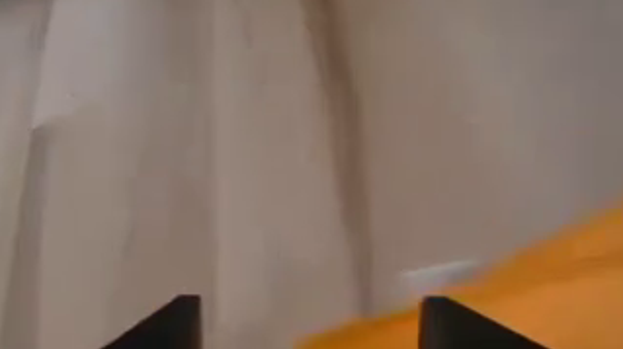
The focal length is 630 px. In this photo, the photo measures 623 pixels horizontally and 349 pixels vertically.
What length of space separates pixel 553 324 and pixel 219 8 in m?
0.181

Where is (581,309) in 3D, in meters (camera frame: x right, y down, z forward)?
(0.067, 0.034, 0.161)

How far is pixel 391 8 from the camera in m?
0.234

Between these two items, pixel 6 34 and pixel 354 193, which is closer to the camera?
pixel 354 193

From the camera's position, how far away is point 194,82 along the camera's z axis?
25.1 cm

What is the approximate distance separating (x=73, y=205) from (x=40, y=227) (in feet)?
0.053

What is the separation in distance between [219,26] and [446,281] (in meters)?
0.146

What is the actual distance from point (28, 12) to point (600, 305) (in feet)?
0.962

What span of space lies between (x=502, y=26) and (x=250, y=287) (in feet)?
0.385

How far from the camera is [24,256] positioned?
237 mm

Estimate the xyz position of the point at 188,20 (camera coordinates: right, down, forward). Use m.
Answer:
(-0.053, -0.065, 0.271)

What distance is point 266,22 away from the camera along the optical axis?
0.832 feet

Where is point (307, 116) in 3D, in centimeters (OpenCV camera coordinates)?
(-0.2, -2.0, 22.3)

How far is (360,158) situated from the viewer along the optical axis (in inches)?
8.12

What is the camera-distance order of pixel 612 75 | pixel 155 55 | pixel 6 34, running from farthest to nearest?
pixel 6 34
pixel 155 55
pixel 612 75

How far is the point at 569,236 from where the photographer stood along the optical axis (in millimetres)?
171

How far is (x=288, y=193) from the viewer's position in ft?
0.687

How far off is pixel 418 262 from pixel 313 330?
0.119 ft

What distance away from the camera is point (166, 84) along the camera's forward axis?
25.6 cm

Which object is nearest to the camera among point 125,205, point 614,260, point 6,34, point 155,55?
point 614,260

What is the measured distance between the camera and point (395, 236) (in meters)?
0.189

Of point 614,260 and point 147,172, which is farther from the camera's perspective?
point 147,172
